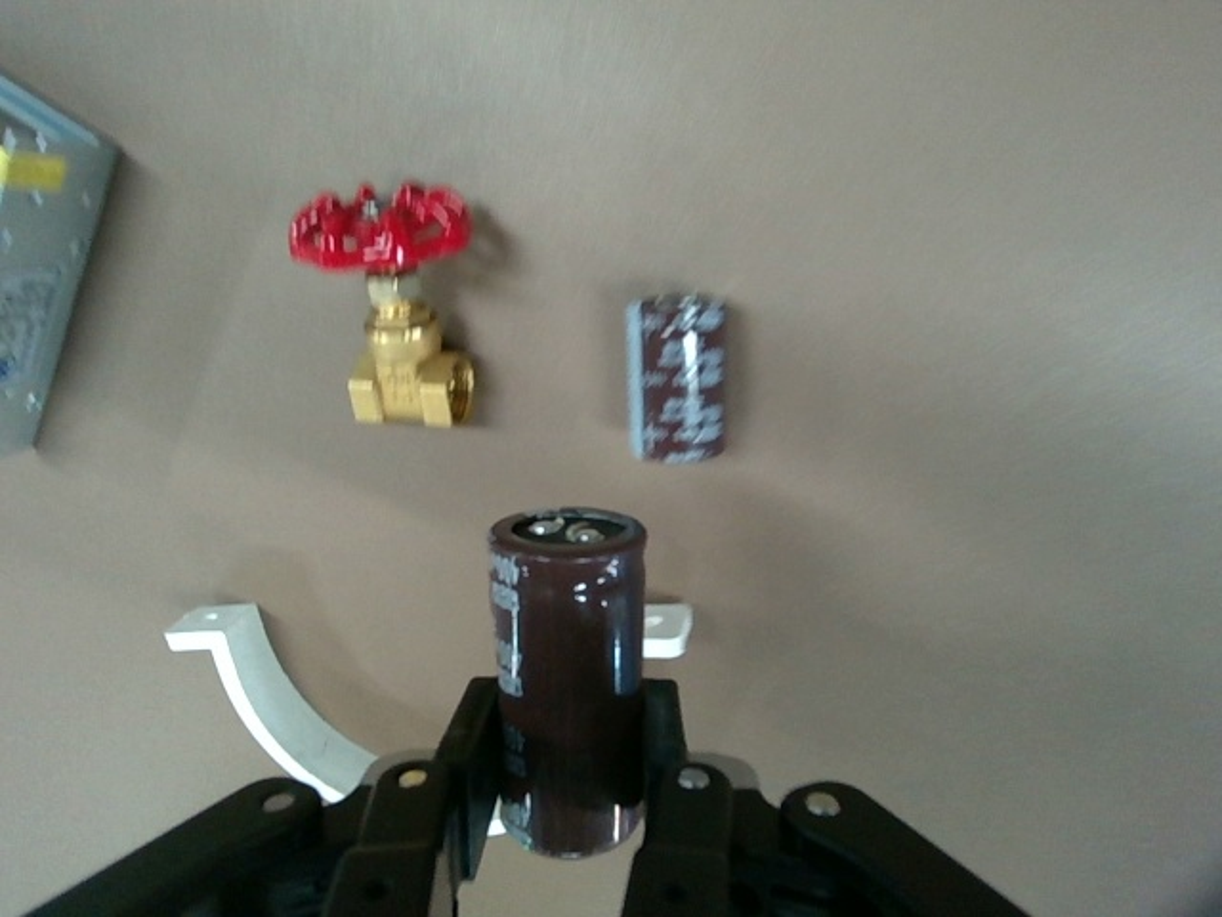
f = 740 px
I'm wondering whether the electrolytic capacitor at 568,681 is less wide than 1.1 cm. no
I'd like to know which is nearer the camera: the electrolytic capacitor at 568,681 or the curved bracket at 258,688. the electrolytic capacitor
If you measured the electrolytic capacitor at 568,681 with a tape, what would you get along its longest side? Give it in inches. 2.6 in
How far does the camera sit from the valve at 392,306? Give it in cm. 22.5 cm
